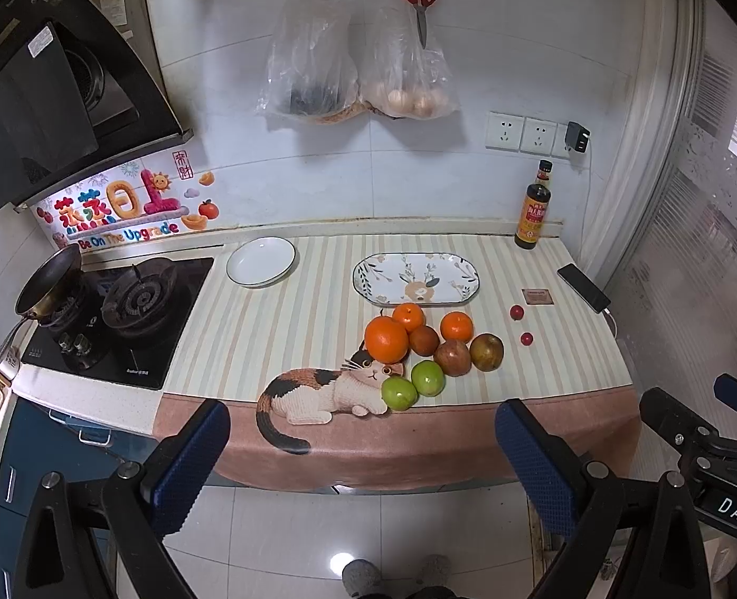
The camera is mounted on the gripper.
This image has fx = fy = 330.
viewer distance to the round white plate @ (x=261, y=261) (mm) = 782
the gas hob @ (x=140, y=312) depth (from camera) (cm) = 66.0
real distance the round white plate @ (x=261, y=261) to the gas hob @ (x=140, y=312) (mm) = 344
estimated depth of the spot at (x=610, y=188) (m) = 0.597
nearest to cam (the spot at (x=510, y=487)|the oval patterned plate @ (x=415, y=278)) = oval patterned plate @ (x=415, y=278)
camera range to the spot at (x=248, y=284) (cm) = 71.2
